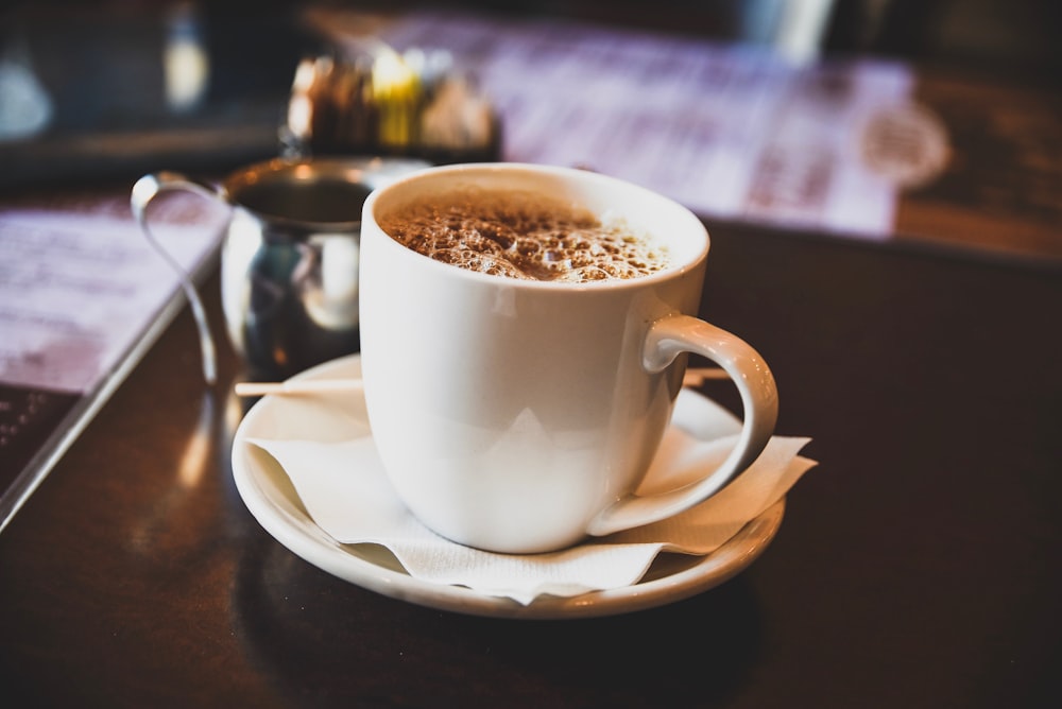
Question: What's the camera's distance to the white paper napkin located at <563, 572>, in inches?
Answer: 14.9

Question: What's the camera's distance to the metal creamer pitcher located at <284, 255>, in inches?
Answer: 18.0

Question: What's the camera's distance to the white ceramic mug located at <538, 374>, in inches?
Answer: 14.2

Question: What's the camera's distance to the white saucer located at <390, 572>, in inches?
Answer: 14.0

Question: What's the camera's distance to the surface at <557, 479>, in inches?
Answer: 14.9

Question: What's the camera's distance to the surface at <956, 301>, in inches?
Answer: 22.8

